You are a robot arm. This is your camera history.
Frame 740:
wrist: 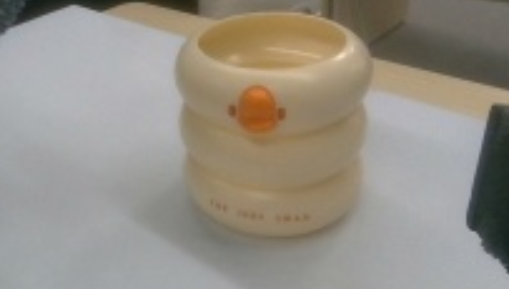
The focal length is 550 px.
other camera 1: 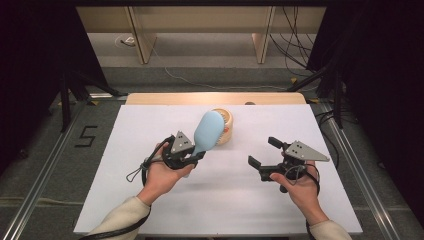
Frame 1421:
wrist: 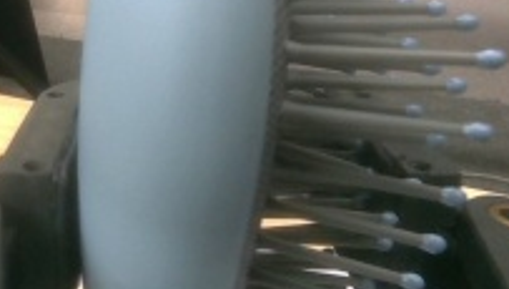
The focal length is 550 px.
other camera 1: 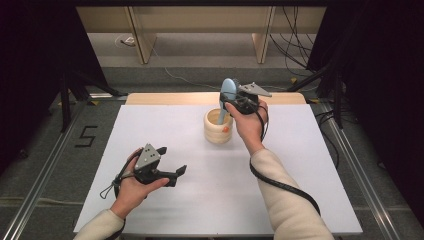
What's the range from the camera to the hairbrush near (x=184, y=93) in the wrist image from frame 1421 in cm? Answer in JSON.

{"answer_cm": 5.8}

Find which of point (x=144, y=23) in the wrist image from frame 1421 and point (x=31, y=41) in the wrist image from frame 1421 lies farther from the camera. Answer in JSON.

{"answer": "point (x=31, y=41) in the wrist image from frame 1421"}

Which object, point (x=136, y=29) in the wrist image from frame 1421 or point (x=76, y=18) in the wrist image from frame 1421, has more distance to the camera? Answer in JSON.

{"answer": "point (x=76, y=18) in the wrist image from frame 1421"}

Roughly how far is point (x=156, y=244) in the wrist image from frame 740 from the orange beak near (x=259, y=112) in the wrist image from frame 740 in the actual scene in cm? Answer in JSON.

{"answer_cm": 10.3}

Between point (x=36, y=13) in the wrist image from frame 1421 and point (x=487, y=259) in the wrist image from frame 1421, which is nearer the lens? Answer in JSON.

{"answer": "point (x=487, y=259) in the wrist image from frame 1421"}

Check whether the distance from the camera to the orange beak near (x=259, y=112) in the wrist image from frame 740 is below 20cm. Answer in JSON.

{"answer": false}

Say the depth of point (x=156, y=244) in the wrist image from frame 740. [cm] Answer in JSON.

{"answer_cm": 30.7}

